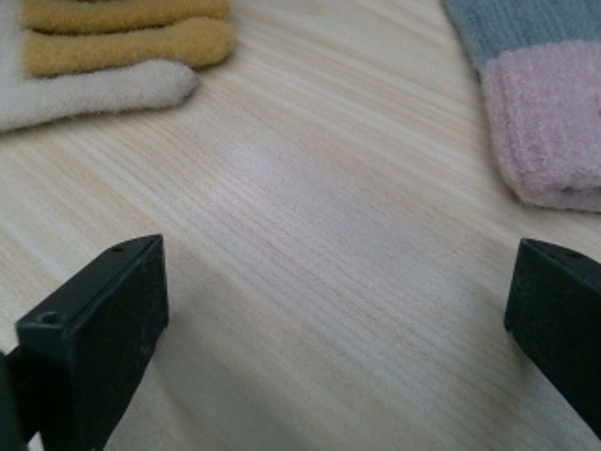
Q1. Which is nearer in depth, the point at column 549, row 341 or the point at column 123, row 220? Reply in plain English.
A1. I'd say the point at column 549, row 341.

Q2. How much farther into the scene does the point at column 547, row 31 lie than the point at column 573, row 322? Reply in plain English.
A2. 2.5 inches.

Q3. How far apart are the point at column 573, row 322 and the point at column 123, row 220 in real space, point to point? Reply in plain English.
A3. Around 4.2 inches, point to point.

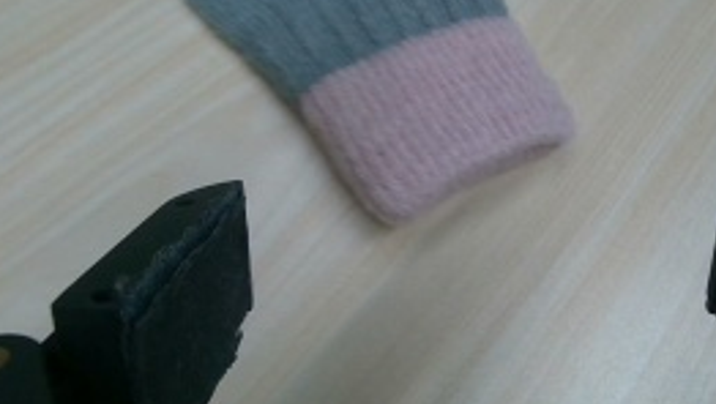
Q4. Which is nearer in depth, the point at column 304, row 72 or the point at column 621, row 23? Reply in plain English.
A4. I'd say the point at column 304, row 72.

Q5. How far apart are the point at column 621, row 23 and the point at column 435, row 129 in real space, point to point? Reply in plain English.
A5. Around 4.4 inches, point to point.

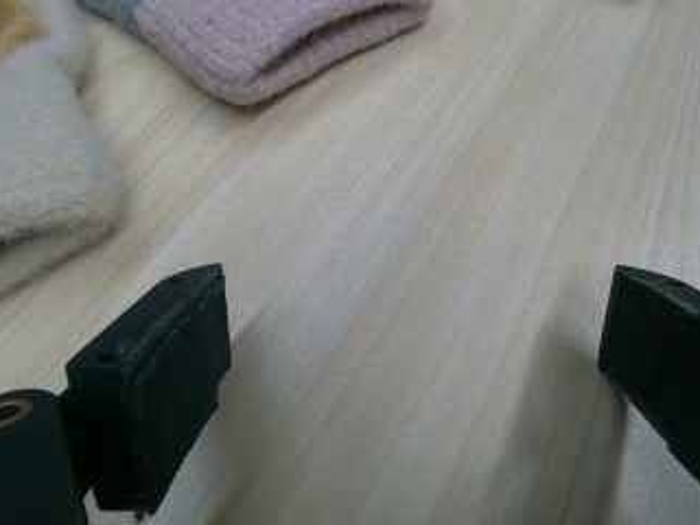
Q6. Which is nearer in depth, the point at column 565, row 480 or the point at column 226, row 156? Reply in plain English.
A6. I'd say the point at column 565, row 480.

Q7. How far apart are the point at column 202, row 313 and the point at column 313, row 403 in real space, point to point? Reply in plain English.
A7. Around 1.4 inches, point to point.

